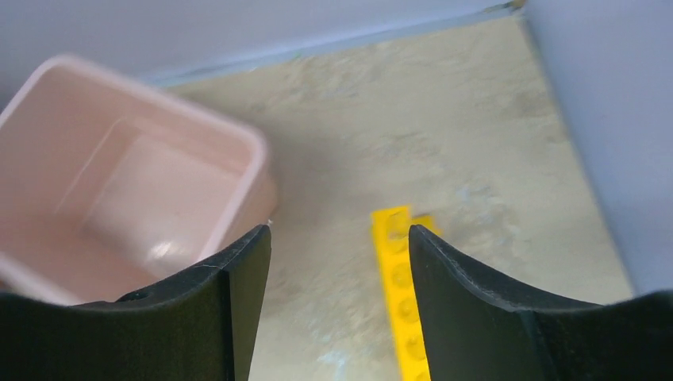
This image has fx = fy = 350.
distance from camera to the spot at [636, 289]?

Approximately 38.7 cm.

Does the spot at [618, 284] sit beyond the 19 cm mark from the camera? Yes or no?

Yes.

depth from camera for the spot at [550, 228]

41.4 cm from the camera.

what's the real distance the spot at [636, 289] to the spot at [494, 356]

It's about 44.9 cm.

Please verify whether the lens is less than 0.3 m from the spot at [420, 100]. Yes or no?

No.

